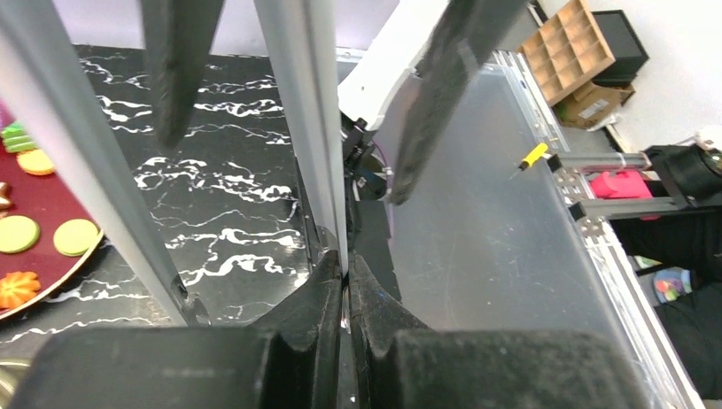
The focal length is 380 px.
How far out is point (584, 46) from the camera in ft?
6.138

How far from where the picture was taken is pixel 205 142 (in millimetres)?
562

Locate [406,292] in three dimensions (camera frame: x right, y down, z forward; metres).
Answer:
(0.064, 0.126, 0.546)

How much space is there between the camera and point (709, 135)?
31.29 inches

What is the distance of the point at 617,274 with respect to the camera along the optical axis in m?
0.685

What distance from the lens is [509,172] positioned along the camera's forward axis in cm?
73.2

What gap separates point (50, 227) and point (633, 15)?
99.17 inches

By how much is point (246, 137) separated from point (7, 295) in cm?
34.4

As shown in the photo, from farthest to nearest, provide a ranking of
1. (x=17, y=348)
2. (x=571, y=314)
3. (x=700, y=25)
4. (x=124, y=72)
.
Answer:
1. (x=700, y=25)
2. (x=571, y=314)
3. (x=124, y=72)
4. (x=17, y=348)

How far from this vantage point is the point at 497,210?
2.223ft

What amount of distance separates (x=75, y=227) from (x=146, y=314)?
0.447 feet

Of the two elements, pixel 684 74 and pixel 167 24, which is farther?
pixel 684 74

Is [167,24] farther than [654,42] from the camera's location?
No

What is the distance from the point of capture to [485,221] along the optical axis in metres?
0.655

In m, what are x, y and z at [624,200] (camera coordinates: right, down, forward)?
(0.525, -0.008, 0.770)

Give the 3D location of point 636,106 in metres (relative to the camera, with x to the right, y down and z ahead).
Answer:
(1.413, -0.502, 1.993)

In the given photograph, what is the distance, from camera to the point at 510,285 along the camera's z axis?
0.611 m

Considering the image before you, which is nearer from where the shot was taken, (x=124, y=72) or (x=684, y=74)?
(x=124, y=72)

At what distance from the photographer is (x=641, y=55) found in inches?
73.03

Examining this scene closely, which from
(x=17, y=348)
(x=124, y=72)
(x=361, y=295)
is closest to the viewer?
(x=361, y=295)

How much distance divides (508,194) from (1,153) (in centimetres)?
76.0

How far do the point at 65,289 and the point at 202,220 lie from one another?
0.168 meters

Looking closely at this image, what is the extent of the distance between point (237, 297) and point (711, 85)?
7.049ft
